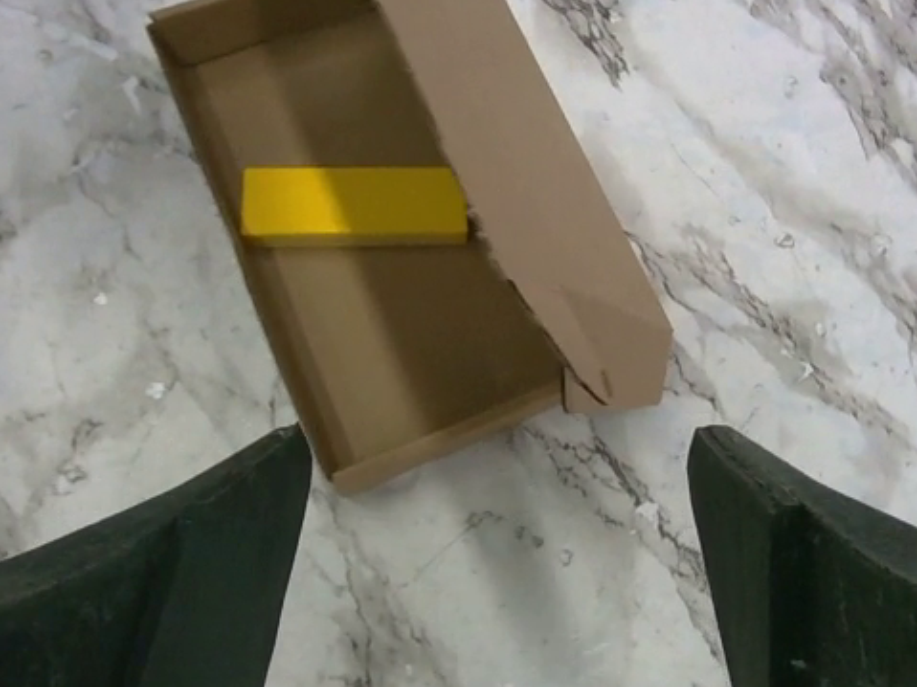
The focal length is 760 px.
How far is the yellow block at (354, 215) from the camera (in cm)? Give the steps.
True size ≈ 3.0 cm
Edges: (354, 169), (354, 243)
Size in the image = 243 − 169 = 74 px
Depth = focal length × true size ÷ size in the image = 760 × 3.0 ÷ 74 = 30.8 cm
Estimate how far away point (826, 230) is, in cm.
33.3
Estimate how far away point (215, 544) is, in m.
0.102
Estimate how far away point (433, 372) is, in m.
0.296
